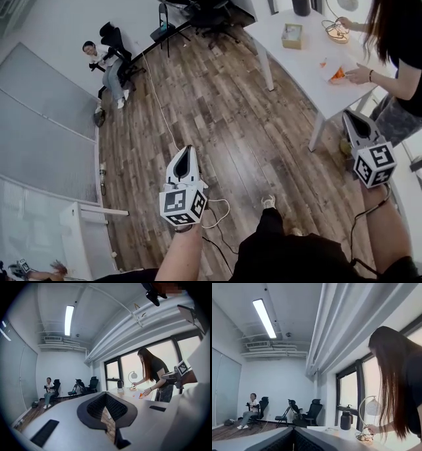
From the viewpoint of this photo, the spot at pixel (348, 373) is 5.8 feet away.
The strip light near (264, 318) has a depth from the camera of 5.2 feet.
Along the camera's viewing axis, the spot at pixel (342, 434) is 2.4 feet out.
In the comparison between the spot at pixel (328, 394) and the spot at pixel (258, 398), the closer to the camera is the spot at pixel (328, 394).
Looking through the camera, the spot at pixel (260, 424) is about 6.5 feet away.
